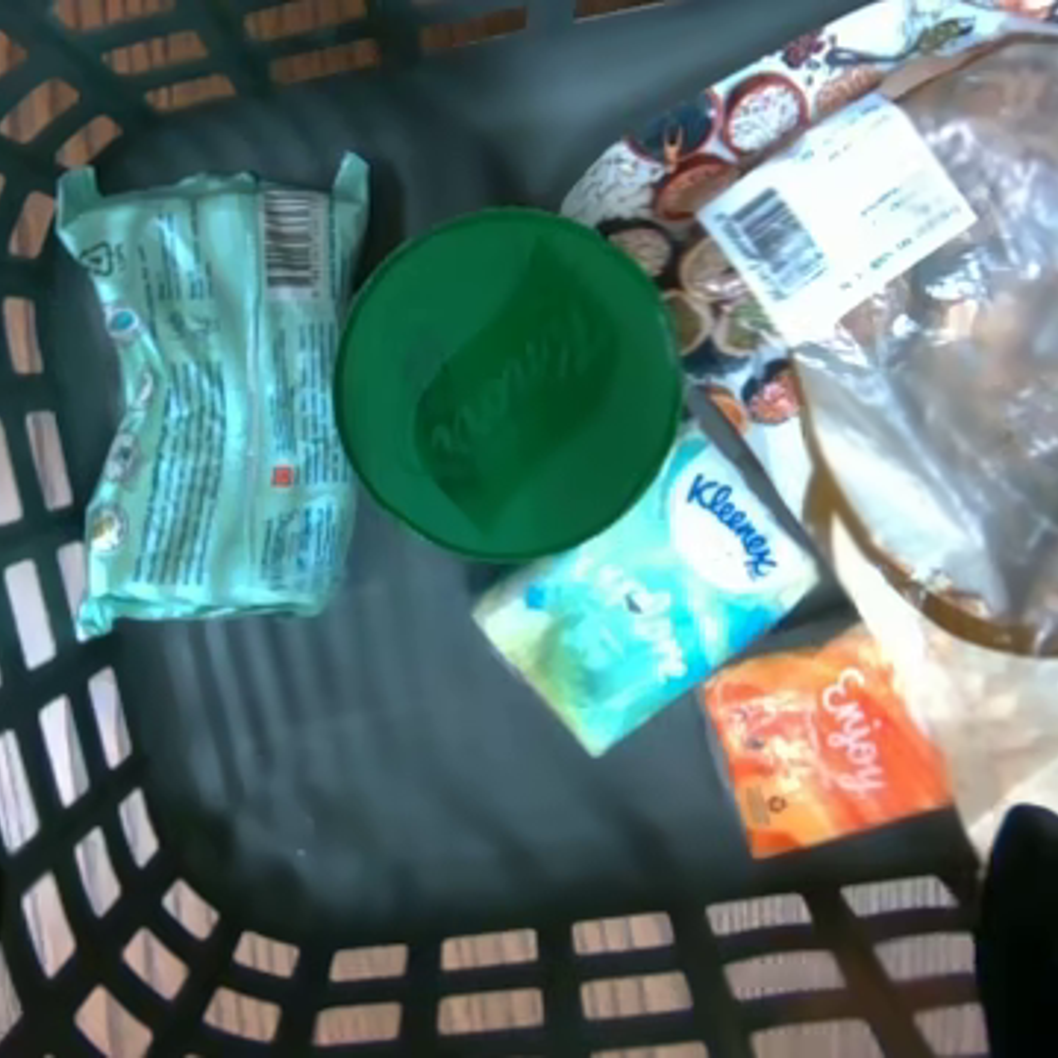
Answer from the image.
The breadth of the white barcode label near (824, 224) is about 0.049m.
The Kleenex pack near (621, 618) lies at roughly 0.238m from the camera.
